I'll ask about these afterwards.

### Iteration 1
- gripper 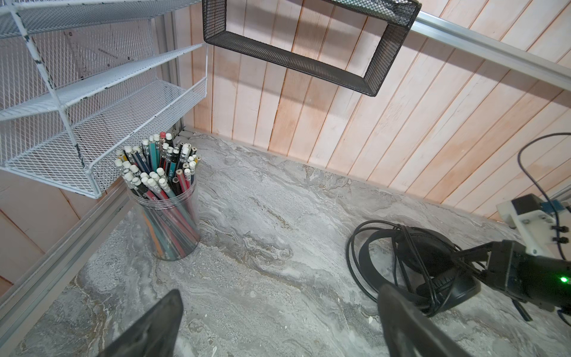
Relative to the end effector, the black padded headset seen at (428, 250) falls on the right.

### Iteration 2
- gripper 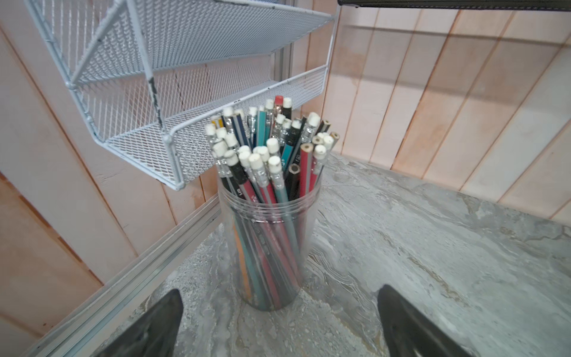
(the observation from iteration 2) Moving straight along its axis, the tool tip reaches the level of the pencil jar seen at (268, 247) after 2.6 in.
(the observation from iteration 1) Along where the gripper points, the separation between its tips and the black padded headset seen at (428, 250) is 9.4 in.
